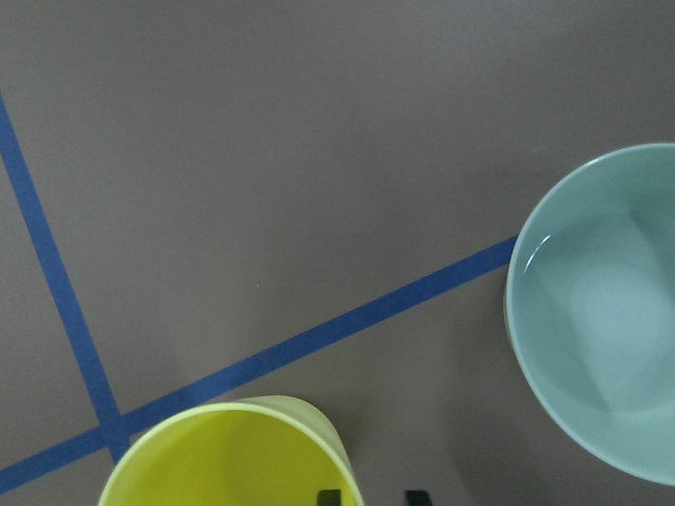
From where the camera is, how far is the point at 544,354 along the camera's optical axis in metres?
0.208

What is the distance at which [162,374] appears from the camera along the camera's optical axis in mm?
217

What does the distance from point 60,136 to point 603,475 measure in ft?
0.939

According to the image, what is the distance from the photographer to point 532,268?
0.213 m

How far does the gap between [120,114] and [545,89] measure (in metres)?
0.200

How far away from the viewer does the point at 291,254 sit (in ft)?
0.725

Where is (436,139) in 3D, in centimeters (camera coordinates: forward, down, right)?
(22.5, -5.3, 4.5)

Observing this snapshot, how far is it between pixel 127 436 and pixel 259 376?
0.064 meters

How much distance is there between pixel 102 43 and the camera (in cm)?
24.0

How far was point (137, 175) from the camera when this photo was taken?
23.0cm

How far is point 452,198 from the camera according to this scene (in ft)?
0.724

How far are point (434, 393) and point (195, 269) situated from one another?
0.119m

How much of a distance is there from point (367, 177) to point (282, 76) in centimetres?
6.4

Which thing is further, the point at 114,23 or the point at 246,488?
the point at 114,23

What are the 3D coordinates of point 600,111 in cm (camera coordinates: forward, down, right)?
(22.2, -6.6, 11.9)

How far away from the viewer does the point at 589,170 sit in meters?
0.183

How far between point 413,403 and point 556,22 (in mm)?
187

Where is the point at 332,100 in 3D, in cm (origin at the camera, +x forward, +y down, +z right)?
(23.0, -7.3, -0.2)

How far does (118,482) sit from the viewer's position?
0.140m

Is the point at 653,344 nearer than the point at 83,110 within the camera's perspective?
Yes

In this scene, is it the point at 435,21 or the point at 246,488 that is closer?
the point at 246,488
